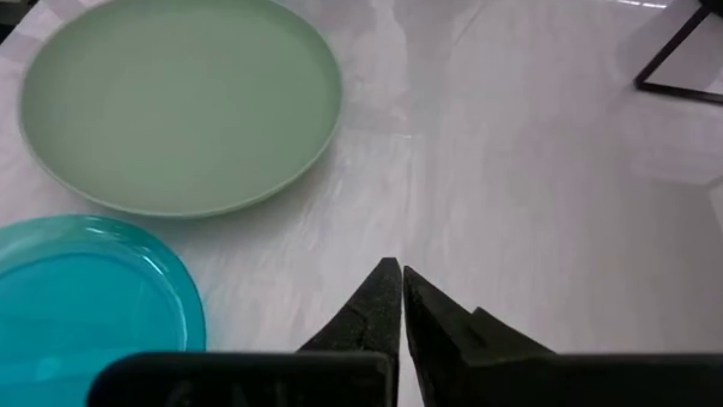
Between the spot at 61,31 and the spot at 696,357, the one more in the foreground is the spot at 696,357.
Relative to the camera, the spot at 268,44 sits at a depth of 288 mm.
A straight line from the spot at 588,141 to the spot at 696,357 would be 309 mm long.
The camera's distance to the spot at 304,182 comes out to 256 mm.
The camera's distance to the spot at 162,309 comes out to 203 mm.
